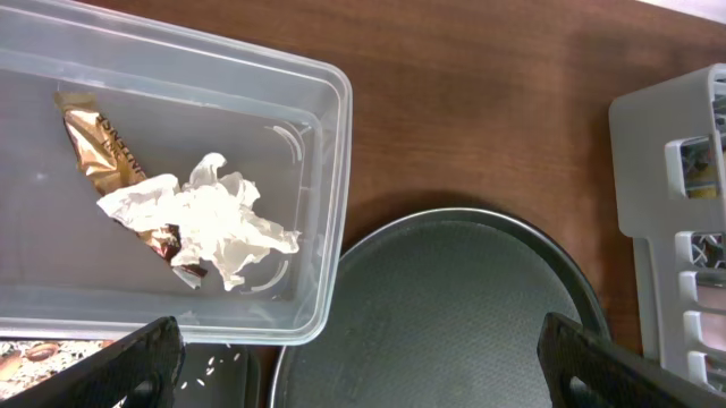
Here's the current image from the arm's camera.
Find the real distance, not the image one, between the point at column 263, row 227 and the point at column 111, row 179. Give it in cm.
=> 12.2 cm
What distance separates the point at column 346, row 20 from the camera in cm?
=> 37.7 cm
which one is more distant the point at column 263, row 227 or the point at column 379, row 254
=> The point at column 379, row 254
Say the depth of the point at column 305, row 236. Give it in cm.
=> 33.4 cm
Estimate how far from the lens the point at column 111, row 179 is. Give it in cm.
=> 28.1 cm
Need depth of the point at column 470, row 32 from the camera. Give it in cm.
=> 41.7 cm
